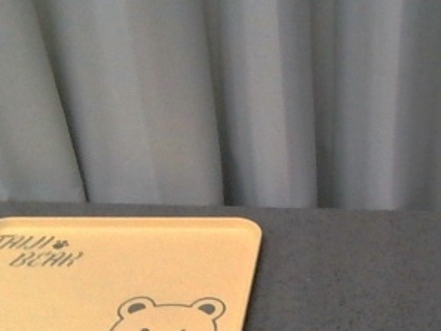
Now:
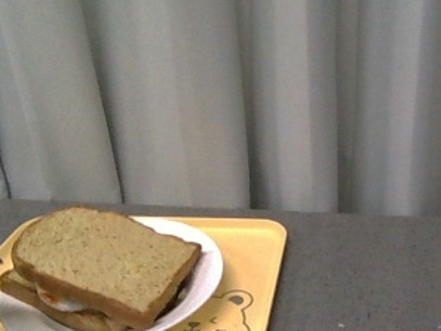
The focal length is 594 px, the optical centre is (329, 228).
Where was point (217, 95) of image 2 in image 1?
[183, 85]
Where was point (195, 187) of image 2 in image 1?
[163, 185]
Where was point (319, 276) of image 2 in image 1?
[298, 280]
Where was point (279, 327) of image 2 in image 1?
out of view
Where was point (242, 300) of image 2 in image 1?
[214, 309]
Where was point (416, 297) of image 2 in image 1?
[402, 301]
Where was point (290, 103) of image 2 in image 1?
[262, 92]
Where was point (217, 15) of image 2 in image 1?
out of view
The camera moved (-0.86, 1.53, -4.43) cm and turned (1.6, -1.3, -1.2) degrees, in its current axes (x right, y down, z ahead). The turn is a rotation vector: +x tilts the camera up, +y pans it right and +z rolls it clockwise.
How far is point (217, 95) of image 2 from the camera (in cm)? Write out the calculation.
In image 1: (183, 85)
Lens distortion: small
With the camera's turn undone = (183, 85) rotated by (-1.6, 1.3, 1.2) degrees = (201, 100)
Disparity in x = 201 - 217 = -16 px
Pixels from centre = 201 - 329 = -128 px
Depth = (focal length * move right - pixels from centre * move ahead) / disparity = (594 * (-0.86) - (-128) * (-4.43)) / (-16) = (-510.84 - 567.04) / (-16) = -1077.88 / (-16) = 67.4 cm
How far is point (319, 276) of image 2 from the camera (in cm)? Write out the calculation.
In image 1: (298, 280)
Lens distortion: small
With the camera's turn undone = (298, 280) rotated by (-1.6, 1.3, 1.2) degrees = (310, 296)
Disparity in y = 296 - 276 = 20 px
Pixels from centre = 296 - 228 = 68 px
Depth = (focal length * move down - pixels from centre * move ahead) / disparity = (594 * 1.53 - 68 * (-4.43)) / 20 = (908.82 - (-301.24)) / 20 = 1210.06 / 20 = 60.5 cm
